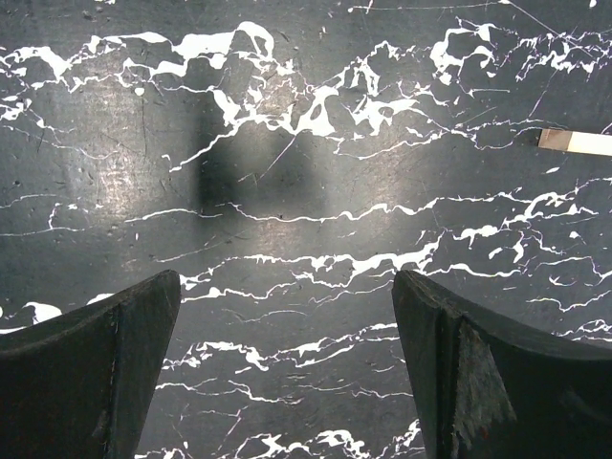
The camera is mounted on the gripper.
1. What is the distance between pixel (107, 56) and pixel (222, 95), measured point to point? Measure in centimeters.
~5.8 cm.
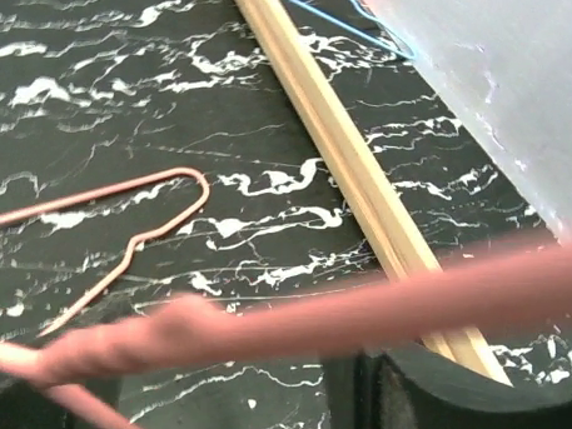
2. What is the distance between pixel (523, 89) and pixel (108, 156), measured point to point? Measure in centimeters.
~34.6 cm.
